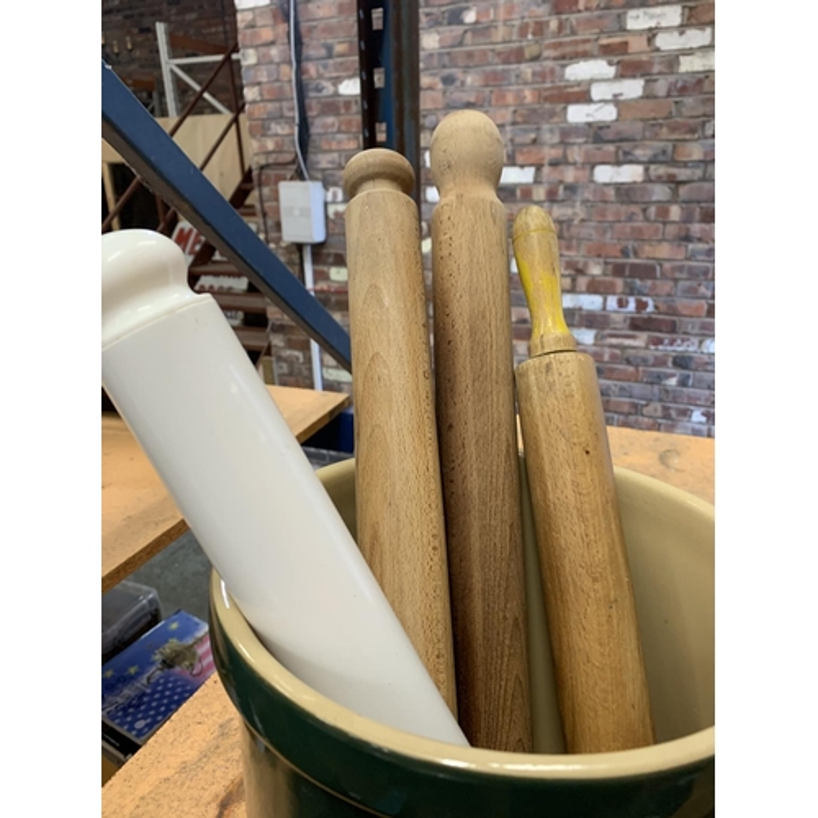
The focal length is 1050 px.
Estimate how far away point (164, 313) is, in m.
0.47
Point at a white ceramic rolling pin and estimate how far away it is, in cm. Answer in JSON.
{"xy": [254, 491], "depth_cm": 48.8}
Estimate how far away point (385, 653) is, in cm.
51.2
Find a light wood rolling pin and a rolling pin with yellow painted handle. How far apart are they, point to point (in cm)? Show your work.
Light wood rolling pin: at (480, 435), depth ≈ 60.2 cm
Rolling pin with yellow painted handle: at (578, 516), depth ≈ 57.3 cm
Offset across the image ≈ 6.7 cm
Depth offset = 60.2 - 57.3 = 2.9 cm
Straight-line distance = √(offset across the image² + depth offset²) = √(6.7² + 2.9²) = 7.3 cm
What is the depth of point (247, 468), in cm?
48.6
